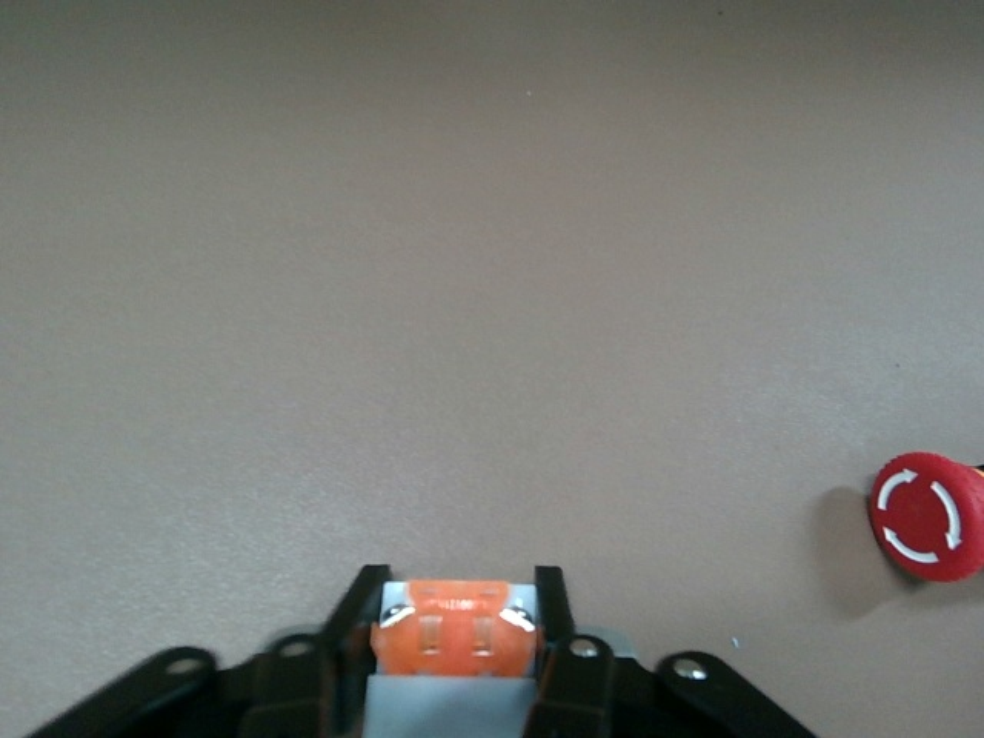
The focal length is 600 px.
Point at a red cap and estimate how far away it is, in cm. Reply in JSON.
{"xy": [927, 498], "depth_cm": 18.0}
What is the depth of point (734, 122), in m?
0.274
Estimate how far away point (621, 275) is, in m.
0.224
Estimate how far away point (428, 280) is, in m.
0.207
